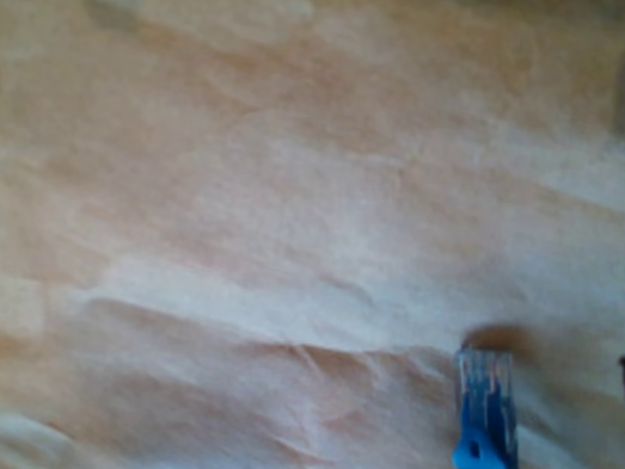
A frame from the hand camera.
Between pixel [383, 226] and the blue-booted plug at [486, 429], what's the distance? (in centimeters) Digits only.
5.0
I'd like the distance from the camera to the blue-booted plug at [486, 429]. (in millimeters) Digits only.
160
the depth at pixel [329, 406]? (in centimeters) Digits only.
19.2
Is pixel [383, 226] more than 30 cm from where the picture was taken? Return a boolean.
false
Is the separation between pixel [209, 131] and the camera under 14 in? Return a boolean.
true
